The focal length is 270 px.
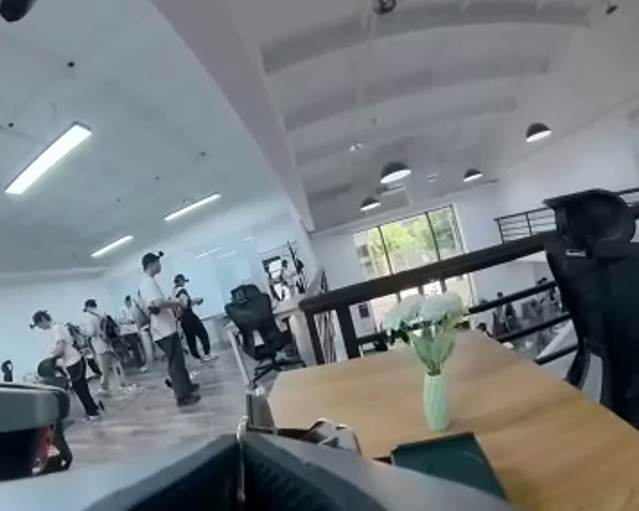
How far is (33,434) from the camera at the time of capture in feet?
0.340

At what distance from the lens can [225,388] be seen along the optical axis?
9.356 ft

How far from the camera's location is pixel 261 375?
283.9cm

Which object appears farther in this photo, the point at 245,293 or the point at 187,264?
the point at 187,264

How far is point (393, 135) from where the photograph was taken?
5930 mm

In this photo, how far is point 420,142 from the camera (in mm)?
6606

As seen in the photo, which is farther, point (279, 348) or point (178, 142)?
point (178, 142)

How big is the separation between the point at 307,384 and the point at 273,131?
1730 millimetres

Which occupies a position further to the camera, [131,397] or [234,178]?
[234,178]

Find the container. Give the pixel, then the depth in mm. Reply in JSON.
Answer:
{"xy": [453, 465], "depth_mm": 325}

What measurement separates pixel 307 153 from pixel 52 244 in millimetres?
5697

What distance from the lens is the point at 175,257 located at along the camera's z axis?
5103 mm

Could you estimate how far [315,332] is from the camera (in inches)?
45.72

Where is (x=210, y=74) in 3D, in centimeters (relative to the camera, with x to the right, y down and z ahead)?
(-44.9, -87.2, 111.8)

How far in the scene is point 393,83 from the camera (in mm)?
4258

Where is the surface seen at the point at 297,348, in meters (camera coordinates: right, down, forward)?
(-0.263, 1.220, 3.435)

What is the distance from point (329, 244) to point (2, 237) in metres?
7.314

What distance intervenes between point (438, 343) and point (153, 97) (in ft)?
11.921
